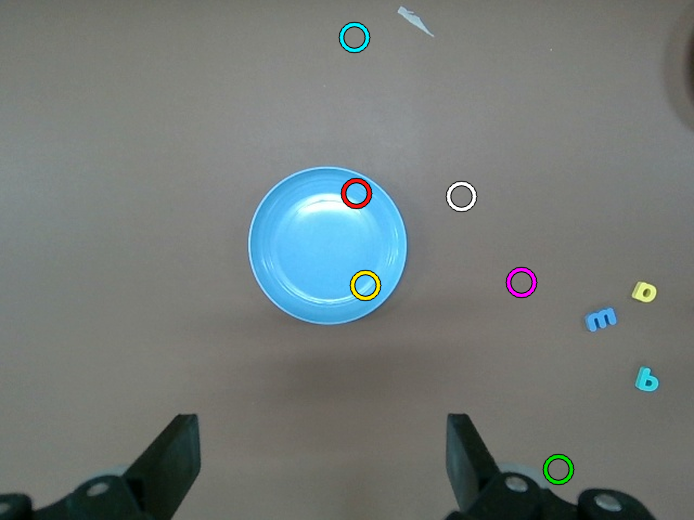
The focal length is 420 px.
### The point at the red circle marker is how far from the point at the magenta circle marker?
About 24.6 centimetres

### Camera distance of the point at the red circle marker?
About 53.5 centimetres

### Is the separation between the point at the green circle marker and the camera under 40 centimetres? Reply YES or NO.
NO

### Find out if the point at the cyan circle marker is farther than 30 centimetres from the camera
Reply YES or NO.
YES

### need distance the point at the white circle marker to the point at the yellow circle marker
About 16.8 centimetres

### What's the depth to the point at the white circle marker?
About 54.1 centimetres

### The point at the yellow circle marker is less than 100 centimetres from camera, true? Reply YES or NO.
YES

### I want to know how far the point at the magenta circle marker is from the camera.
About 55.2 centimetres

